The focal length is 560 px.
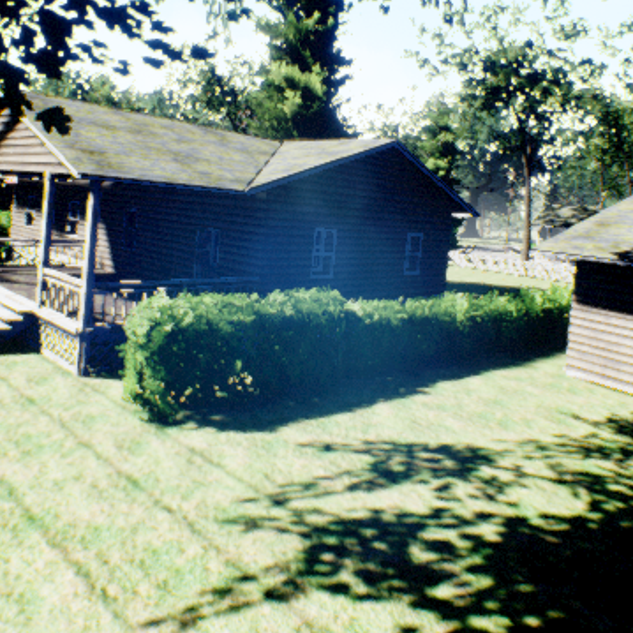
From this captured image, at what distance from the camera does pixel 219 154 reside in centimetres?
1669

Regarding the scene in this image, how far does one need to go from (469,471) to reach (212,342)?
5.24m

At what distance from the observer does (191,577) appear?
6.87m

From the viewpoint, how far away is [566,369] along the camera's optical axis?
55.2 feet

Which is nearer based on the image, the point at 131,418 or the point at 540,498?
the point at 540,498

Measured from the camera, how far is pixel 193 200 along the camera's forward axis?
59.4ft

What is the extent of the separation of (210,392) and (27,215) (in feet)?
72.3

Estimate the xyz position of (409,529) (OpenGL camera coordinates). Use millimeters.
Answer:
(1259, -2779, -8214)

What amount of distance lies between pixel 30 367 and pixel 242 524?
789cm

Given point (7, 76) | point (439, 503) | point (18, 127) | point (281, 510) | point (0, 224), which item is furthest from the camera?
point (0, 224)

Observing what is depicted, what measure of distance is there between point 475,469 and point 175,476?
4964 millimetres

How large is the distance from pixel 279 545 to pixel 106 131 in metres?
11.6

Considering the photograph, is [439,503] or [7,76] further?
[439,503]

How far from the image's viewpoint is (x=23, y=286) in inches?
687

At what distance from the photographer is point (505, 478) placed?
998 cm

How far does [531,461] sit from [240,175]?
1001 cm

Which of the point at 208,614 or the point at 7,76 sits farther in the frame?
the point at 208,614

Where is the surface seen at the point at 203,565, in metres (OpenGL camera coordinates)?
(-1.30, -2.77, -7.10)

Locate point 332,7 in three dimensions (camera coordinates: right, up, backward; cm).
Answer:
(98, 1917, -3230)

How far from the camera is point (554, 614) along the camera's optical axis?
22.4 feet

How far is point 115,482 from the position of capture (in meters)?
8.72

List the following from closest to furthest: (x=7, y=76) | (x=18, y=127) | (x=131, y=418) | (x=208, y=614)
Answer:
(x=7, y=76) < (x=208, y=614) < (x=131, y=418) < (x=18, y=127)

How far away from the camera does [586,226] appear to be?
16737 millimetres
